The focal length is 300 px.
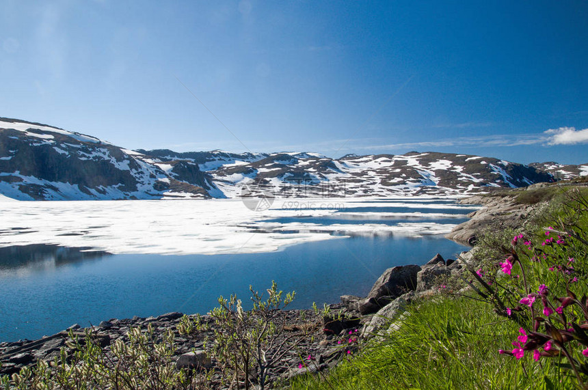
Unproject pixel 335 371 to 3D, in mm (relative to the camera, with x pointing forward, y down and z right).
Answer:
(3227, 1890, 443)

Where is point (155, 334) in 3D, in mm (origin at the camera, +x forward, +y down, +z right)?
(8312, 3850, -3822)

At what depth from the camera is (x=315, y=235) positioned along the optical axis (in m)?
25.0

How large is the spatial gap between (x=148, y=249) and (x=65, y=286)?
20.9ft

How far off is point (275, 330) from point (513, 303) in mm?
3987

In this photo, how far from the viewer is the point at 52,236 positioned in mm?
24797

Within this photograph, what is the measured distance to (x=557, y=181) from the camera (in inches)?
135

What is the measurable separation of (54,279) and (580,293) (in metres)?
17.9

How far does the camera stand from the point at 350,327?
771 cm

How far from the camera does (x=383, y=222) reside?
113 ft

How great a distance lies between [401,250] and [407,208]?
3887 cm

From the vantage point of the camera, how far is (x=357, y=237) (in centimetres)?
2408

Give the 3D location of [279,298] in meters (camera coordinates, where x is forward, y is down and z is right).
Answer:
(3.79, 1.31, -0.19)

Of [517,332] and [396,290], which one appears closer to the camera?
[517,332]

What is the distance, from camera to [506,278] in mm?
3166

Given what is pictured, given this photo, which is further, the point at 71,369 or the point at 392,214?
the point at 392,214

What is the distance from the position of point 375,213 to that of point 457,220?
1277 cm

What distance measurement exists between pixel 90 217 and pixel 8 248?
20.9 metres

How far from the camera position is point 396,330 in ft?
9.27

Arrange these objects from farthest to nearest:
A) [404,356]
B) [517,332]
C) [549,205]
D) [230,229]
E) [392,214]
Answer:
[392,214] > [230,229] > [549,205] > [404,356] > [517,332]

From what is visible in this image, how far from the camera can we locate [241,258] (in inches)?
670

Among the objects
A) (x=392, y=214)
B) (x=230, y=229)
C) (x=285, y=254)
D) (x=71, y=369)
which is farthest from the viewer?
(x=392, y=214)

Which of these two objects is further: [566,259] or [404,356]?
[566,259]
